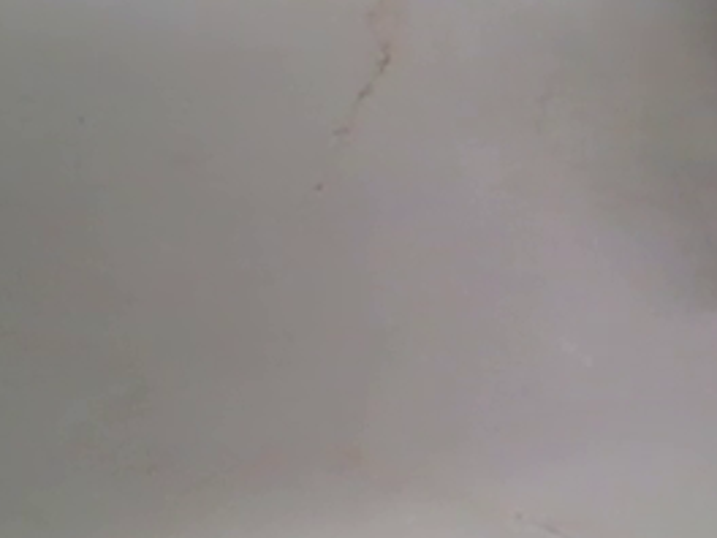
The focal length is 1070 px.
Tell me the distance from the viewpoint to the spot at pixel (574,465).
0.208 m.
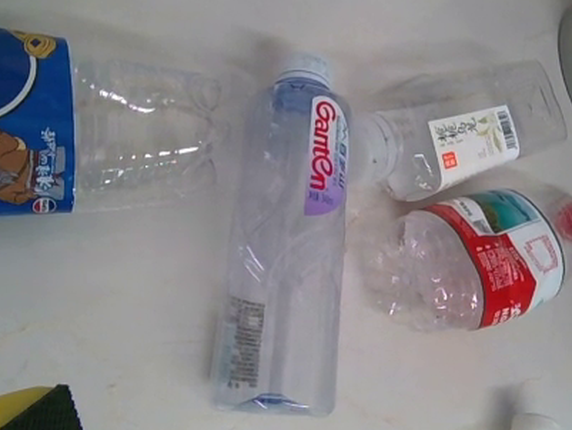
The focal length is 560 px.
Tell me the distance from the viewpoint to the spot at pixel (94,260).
0.254 m.
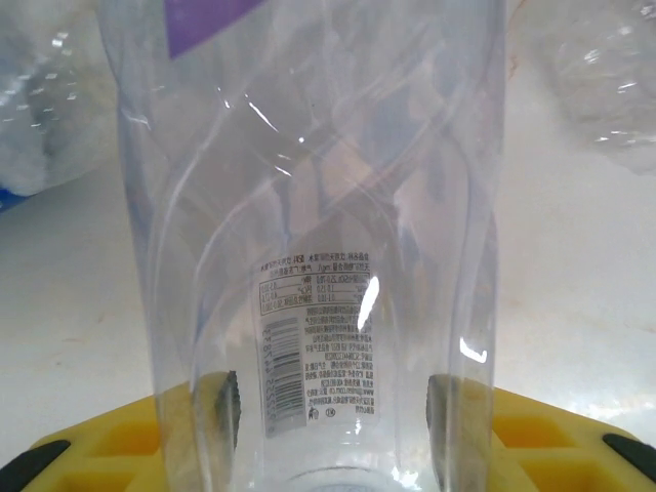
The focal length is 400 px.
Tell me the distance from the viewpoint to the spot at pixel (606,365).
0.131 m.
